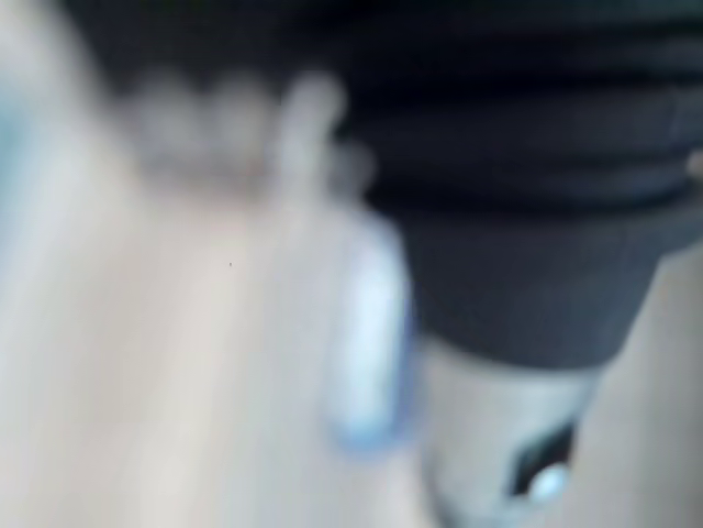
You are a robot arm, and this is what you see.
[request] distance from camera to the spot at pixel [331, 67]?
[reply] The depth is 0.071 m.
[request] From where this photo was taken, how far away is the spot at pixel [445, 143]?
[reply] Somewhere near 0.059 m.
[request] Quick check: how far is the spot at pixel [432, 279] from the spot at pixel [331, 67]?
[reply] Best guess: 0.050 m.
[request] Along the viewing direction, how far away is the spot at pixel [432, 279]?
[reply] Close to 0.073 m.
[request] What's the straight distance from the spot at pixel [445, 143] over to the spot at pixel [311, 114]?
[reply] approx 0.043 m
